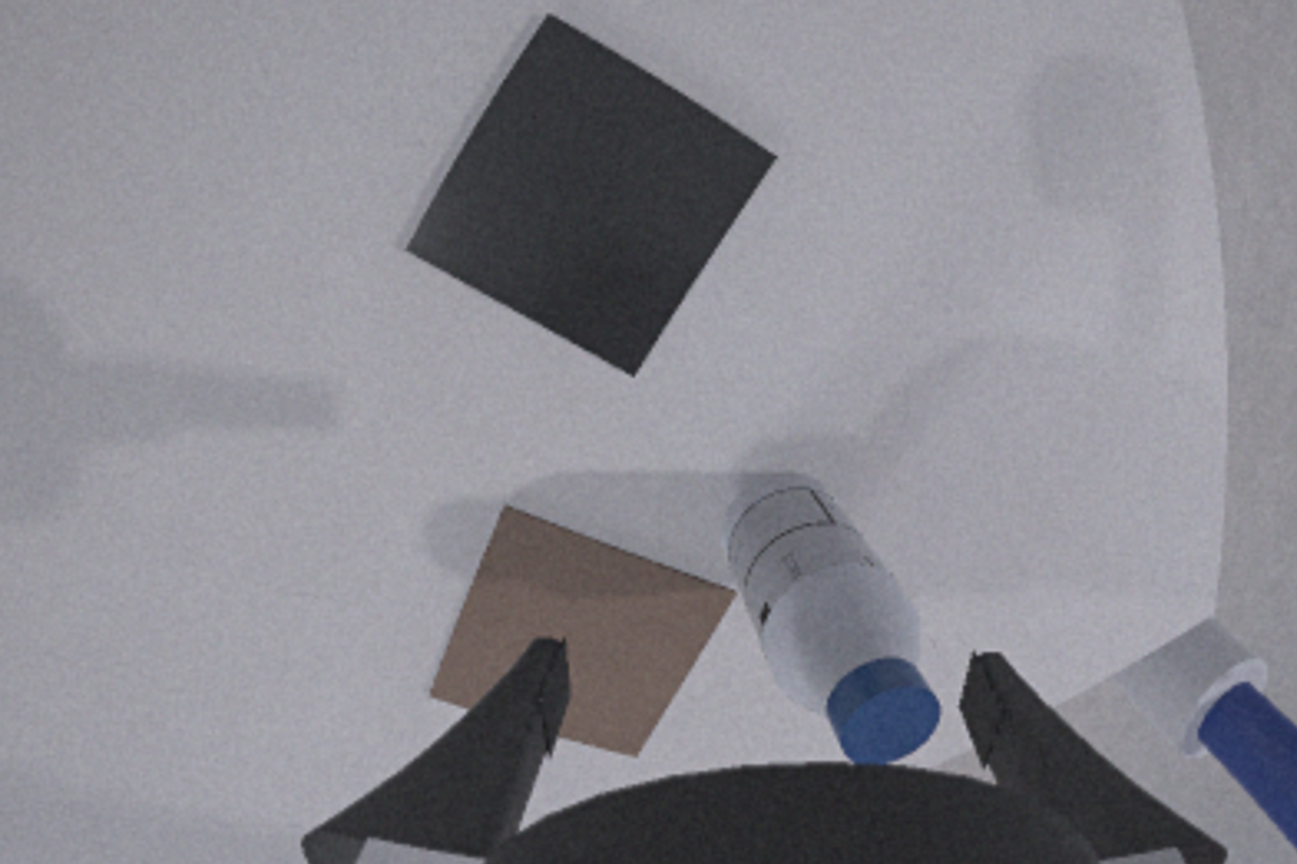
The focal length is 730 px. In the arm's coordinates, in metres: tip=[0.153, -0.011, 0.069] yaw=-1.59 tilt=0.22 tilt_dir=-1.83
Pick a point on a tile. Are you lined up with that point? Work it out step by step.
Tile: pixel (603, 617)
Where the gripper would land: (674, 427)
Offset right in the picture ≈ -0.029 m
Offset up in the picture ≈ -0.081 m
Picture right, in the arm's axes = (cos(yaw), sin(yaw)) = (cos(-1.59), sin(-1.59)) = (-0.019, -1.000)
Picture up, in the arm's axes = (-sin(yaw), cos(yaw)) = (1.000, -0.019)
Move = offset right × picture right + offset up × picture up = -0.029 × (-0.019, -1.000) + (-0.081) × (1.000, -0.019) = (-0.080, 0.031) m
Goal = tip + move = (0.153, -0.011) + (-0.080, 0.031) = (0.073, 0.020) m
Length of the move = √((-0.080)² + 0.031²) = 0.086 m
Lined up (within 0.02 m)? 0.086 ≥ 0.02, so no
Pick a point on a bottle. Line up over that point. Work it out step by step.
Bottle: pixel (828, 617)
Where the gripper would land: (674, 427)
Offset right in the picture ≈ 0.033 m
Offset up in the picture ≈ -0.026 m
Picture right, in the arm's axes = (cos(yaw), sin(yaw)) = (cos(-1.59), sin(-1.59)) = (-0.019, -1.000)
Picture up, in the arm's axes = (-sin(yaw), cos(yaw)) = (1.000, -0.019)
Move = offset right × picture right + offset up × picture up = 0.033 × (-0.019, -1.000) + (-0.026) × (1.000, -0.019) = (-0.027, -0.033) m
Goal = tip + move = (0.153, -0.011) + (-0.027, -0.033) = (0.126, -0.044) m
Length of the move = √((-0.027)² + (-0.033)²) = 0.043 m
Lined up before moving (within 0.02 m)? 0.043 ≥ 0.02, so no
